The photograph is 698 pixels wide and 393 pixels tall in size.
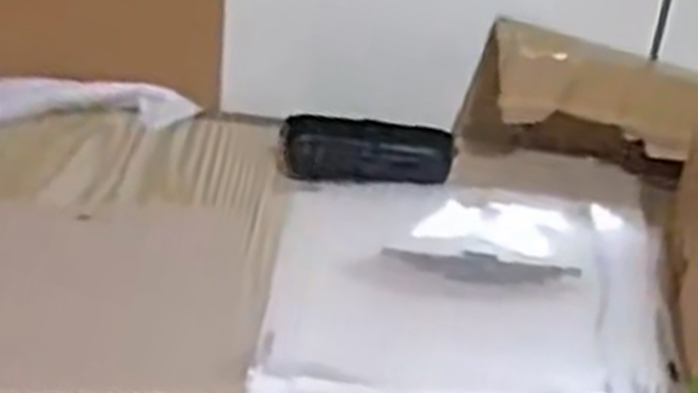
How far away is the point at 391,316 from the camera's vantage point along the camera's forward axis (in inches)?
25.13

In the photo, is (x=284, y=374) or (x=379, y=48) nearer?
(x=284, y=374)

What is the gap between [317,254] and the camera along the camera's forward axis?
68.3 cm

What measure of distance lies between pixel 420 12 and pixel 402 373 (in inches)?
11.90

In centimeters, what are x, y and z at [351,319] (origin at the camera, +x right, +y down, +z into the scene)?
(0.1, 6.6, 63.1)

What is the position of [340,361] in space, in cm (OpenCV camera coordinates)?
(-0.4, 8.4, 60.3)

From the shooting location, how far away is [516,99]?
0.76 metres

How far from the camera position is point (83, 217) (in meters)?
0.70

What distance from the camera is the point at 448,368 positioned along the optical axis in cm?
60.6

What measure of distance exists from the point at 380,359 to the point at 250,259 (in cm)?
10.7

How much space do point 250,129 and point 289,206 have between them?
0.352ft

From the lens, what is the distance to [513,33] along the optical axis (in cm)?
78.6

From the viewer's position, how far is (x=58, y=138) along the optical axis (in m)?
0.79

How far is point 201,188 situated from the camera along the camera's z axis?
75.9cm

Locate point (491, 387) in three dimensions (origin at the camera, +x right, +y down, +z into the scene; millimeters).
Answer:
(72, 97, 594)

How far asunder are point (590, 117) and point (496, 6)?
0.10 m

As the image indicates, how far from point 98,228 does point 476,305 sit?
0.733ft

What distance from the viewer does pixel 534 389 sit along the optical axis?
59.4 centimetres

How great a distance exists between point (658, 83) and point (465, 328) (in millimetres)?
269
